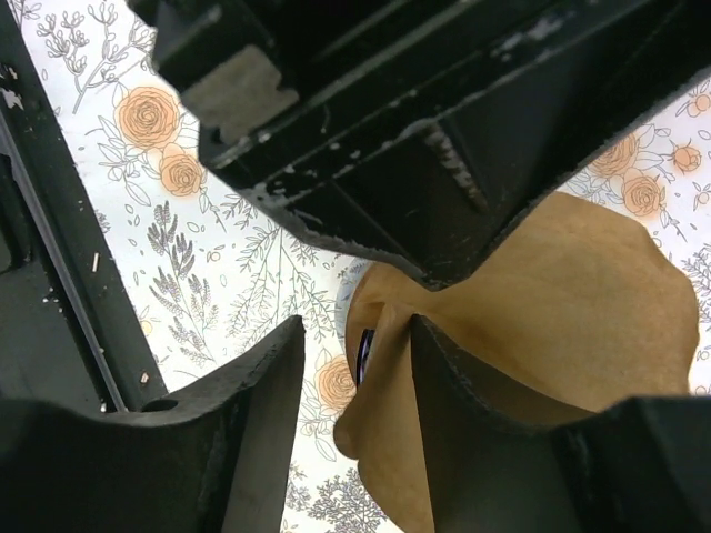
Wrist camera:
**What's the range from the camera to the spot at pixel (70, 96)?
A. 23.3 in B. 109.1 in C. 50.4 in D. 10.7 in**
D

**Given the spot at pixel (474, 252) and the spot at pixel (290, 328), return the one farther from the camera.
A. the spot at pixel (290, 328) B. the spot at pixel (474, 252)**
A

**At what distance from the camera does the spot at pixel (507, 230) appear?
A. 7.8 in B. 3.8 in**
B

